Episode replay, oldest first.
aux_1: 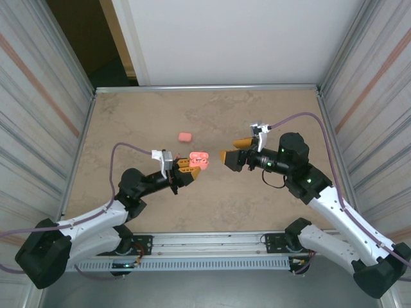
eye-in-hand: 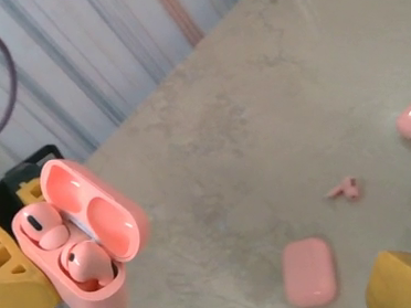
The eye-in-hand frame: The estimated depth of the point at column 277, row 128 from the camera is 0.56 m.
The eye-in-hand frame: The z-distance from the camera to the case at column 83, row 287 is 0.17 m.
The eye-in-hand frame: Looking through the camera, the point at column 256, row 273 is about 0.45 m away.
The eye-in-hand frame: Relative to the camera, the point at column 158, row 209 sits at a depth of 0.58 m.
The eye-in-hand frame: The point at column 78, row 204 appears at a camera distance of 0.18 m.
